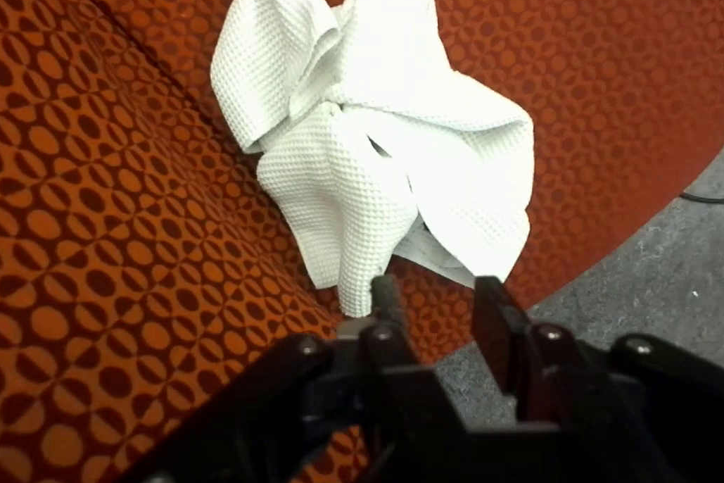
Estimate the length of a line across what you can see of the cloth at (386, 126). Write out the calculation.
Actual span ≈ 18.9 cm
Edge pixels: (267, 191), (473, 79)
Span in the image = √((473 − 267)² + (191 − 79)²) = 234 px
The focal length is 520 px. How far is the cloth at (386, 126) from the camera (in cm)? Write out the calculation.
Depth = focal length × actual span ÷ span in the image = 520 × 18.9 ÷ 234 = 42.0 cm
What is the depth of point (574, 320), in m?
0.998
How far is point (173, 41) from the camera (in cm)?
41.5
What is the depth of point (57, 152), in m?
0.217
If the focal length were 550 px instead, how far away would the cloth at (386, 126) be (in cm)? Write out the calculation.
Depth = focal length × actual span ÷ span in the image = 550 × 18.9 ÷ 234 = 44.4 cm
